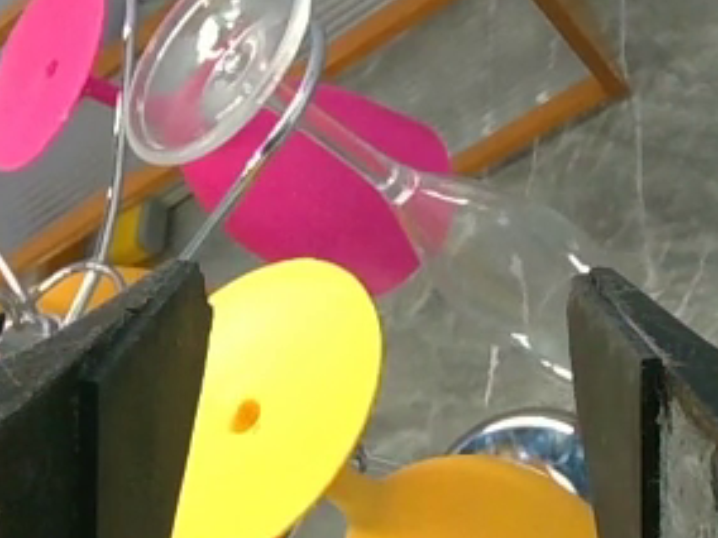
Looking at this photo, is point (x=557, y=526) or point (x=332, y=337) farther from where the picture was taken? Answer: point (x=557, y=526)
I'd like the distance from the camera to point (x=489, y=430). [millimetres] Roughly is fine. Digits only. Answer: 557
farther from camera: point (x=357, y=74) or point (x=587, y=185)? Answer: point (x=357, y=74)
How much further away from here is point (x=640, y=127) than point (x=370, y=236), in millimetres? Roughly is fine. Digits only. Answer: 183
Checking: how far is point (x=640, y=127) from point (x=332, y=337), in millimetres? Roughly is fine. Digits only. Answer: 423
